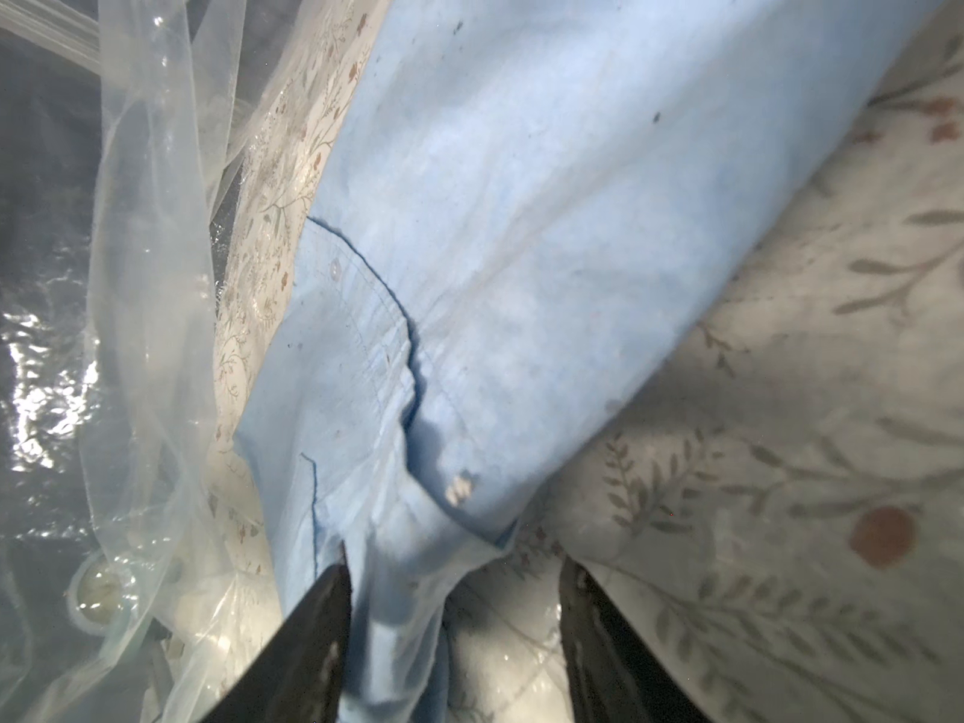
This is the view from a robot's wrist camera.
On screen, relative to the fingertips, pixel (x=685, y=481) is higher.
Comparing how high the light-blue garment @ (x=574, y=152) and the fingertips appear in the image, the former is higher.
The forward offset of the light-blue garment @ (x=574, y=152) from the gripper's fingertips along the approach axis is 52 millimeters.
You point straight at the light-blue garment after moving 29 millimeters right and 85 millimeters up.
